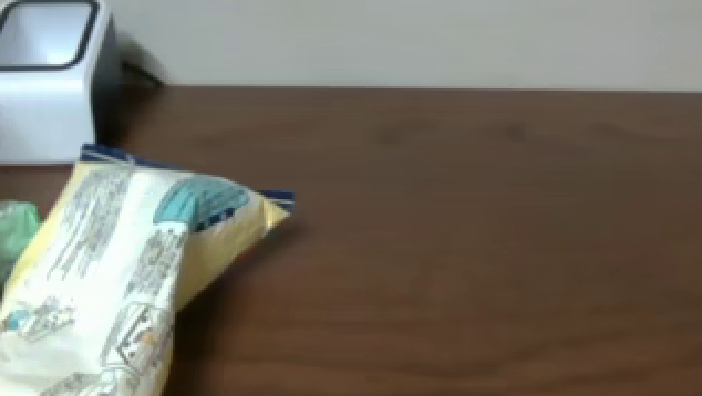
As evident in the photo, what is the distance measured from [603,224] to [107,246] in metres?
0.278

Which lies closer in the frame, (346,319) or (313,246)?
(346,319)

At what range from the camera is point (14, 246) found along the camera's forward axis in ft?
1.190

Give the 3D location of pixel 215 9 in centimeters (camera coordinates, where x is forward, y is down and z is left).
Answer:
(58.2, -15.2, 10.9)

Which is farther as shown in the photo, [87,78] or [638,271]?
[87,78]

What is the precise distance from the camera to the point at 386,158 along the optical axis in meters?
0.499

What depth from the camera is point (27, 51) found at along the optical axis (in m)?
0.503

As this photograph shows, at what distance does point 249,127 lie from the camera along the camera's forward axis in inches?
21.45

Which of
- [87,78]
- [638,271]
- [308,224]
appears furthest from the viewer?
[87,78]

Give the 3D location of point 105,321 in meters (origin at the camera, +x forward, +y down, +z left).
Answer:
(0.290, 0.050, 0.099)

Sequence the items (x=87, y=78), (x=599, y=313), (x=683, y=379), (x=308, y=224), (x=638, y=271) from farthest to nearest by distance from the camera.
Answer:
(x=87, y=78)
(x=308, y=224)
(x=638, y=271)
(x=599, y=313)
(x=683, y=379)

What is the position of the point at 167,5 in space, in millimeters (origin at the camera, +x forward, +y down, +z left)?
(583, -156, 149)

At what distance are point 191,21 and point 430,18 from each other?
194 millimetres

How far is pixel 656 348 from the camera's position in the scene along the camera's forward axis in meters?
0.336

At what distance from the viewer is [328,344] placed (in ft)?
1.132

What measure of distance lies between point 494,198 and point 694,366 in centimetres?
16.3

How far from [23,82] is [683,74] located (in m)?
0.500

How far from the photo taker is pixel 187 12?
0.585 metres

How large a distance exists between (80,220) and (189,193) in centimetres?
6.2

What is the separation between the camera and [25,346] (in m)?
0.291

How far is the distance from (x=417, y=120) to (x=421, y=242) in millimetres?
160

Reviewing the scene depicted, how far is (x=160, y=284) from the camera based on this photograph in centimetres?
29.9

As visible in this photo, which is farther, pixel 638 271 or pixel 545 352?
pixel 638 271
